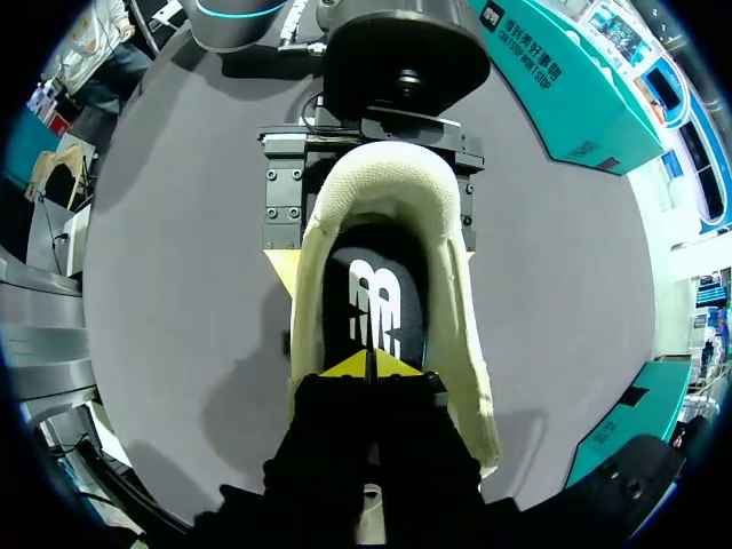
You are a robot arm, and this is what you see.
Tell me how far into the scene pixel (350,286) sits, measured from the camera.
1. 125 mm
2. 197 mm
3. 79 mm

1.

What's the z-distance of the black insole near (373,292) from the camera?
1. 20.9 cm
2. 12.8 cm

2.

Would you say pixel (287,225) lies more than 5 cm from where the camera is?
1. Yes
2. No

1.

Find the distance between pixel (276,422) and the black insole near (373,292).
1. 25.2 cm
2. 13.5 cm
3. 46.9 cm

2.

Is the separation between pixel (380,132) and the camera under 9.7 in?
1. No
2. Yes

2.

